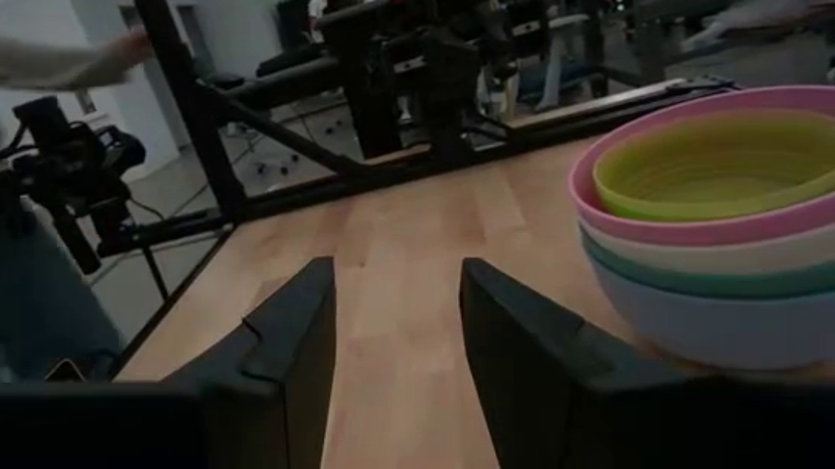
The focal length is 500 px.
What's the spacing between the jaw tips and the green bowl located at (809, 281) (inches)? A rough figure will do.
That's about 9 inches.
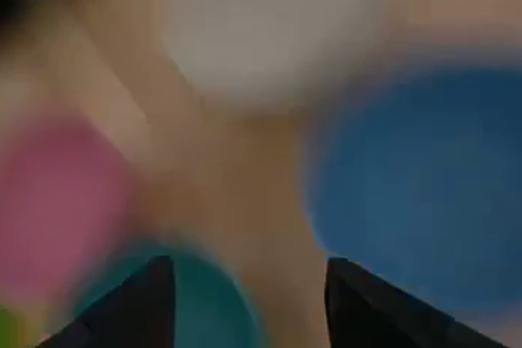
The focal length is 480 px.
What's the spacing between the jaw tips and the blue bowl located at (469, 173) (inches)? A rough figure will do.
That's about 9 inches.
